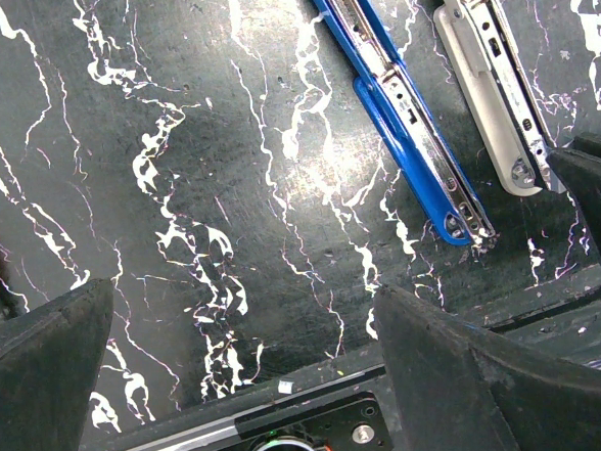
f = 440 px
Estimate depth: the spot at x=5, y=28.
Looks like 266 millimeters.
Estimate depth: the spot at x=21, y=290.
Looks like 321 millimeters.
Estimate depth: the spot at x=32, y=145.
Looks like 291 millimeters.
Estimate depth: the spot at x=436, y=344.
Looks like 105 millimeters.
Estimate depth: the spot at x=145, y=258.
Looks like 329 millimeters.
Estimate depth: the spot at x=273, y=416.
Looks like 397 millimeters.
